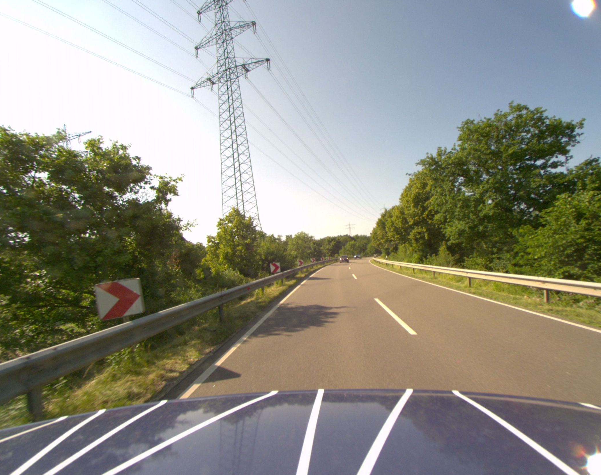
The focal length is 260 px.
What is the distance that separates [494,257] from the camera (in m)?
13.5

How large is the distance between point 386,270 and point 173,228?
19324 millimetres

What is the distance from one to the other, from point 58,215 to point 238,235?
11919 mm

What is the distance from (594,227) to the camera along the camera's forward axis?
26.7 ft

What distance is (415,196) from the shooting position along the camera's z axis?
23.2 meters

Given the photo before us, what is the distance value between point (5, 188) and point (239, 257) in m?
12.6

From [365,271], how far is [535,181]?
14.7 m

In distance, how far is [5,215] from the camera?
609 cm

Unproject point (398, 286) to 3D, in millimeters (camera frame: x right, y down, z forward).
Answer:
(4982, 2462, 12705)

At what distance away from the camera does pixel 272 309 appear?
27.0ft

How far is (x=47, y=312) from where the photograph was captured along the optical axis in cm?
759

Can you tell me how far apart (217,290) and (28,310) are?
6.43 meters

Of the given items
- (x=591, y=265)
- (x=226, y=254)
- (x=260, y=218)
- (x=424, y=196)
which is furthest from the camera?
(x=260, y=218)

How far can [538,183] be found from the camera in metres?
10.9

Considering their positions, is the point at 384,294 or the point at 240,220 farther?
the point at 240,220

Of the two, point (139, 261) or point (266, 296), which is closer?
point (139, 261)

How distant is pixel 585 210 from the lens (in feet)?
28.7

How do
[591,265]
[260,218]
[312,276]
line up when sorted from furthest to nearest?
[260,218], [312,276], [591,265]

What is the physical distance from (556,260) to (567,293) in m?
4.47

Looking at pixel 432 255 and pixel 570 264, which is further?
pixel 432 255

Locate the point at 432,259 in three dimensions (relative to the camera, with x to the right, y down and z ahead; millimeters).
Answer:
(13218, 2181, 25016)

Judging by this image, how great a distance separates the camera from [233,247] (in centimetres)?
1887

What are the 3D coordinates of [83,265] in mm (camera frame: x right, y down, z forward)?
(-4742, 638, 6166)
